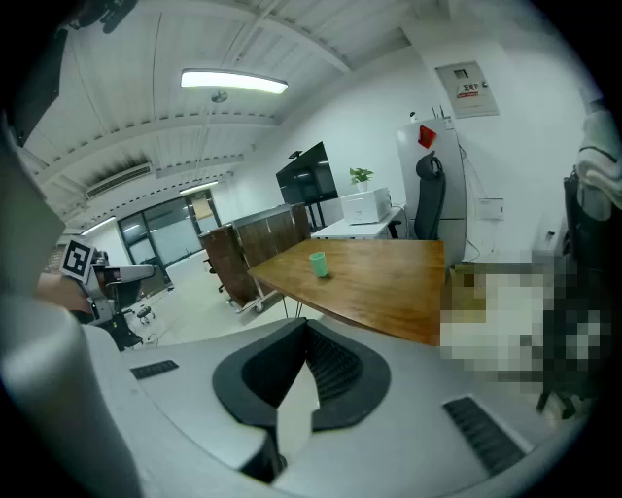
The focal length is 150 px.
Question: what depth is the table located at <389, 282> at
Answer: 0.46 m

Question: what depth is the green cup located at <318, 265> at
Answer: 0.60 m

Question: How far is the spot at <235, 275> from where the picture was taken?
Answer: 1.41 m

